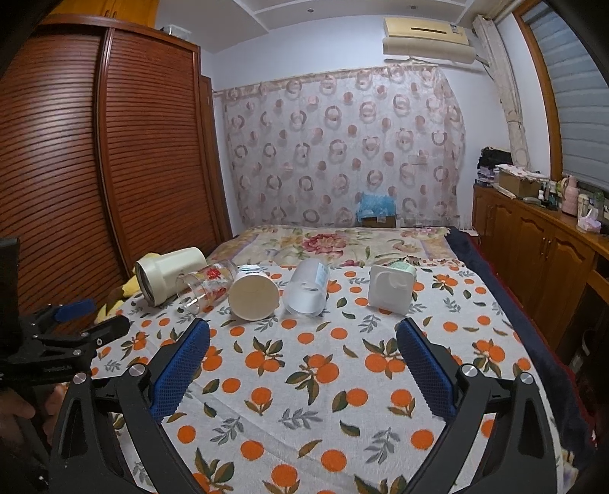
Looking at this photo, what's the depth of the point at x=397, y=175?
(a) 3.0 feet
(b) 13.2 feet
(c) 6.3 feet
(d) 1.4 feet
(c) 6.3 feet
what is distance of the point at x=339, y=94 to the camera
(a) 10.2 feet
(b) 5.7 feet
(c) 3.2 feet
(b) 5.7 feet
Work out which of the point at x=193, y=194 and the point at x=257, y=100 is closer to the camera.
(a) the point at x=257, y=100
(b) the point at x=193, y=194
(b) the point at x=193, y=194
